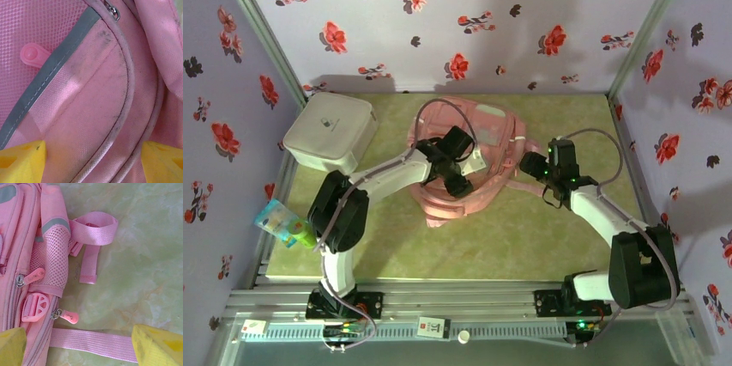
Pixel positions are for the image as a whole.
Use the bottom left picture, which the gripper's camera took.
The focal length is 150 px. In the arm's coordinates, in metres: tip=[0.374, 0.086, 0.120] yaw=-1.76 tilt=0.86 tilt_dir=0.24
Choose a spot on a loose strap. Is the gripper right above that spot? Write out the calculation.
Loose strap: pixel (90, 343)
Where the gripper would land: (116, 328)
Gap right in the picture ≈ -0.036 m
Gap up in the picture ≈ -0.018 m
Picture right, in the arm's axes = (cos(yaw), sin(yaw)) = (cos(-1.76), sin(-1.76)) = (-0.188, -0.982)
Picture up, in the arm's axes = (-sin(yaw), cos(yaw)) = (0.982, -0.188)
Move = gap right × picture right + gap up × picture up = -0.036 × (-0.188, -0.982) + (-0.018) × (0.982, -0.188) = (-0.011, 0.039) m
New position = tip + move = (0.374, 0.086) + (-0.011, 0.039) = (0.363, 0.125) m
Length of the move = √((-0.011)² + 0.039²) = 0.041 m
Lined up (within 0.02 m)? 0.041 ≥ 0.02, so no
